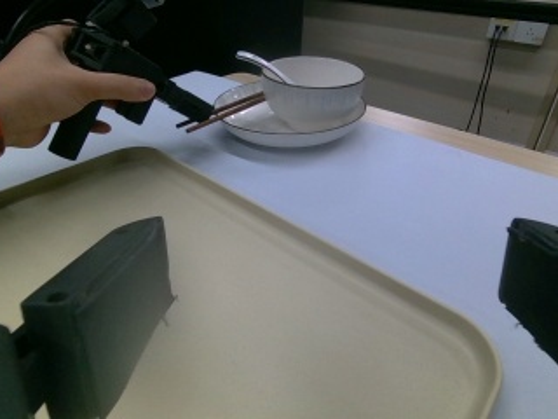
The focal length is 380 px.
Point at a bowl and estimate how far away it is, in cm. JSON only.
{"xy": [316, 102], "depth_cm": 38.2}
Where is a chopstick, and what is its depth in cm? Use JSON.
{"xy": [222, 112], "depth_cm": 41.5}
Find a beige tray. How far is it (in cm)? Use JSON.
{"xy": [299, 337], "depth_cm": 21.6}
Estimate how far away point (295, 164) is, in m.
0.390
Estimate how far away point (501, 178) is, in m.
0.367
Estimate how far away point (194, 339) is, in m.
0.216
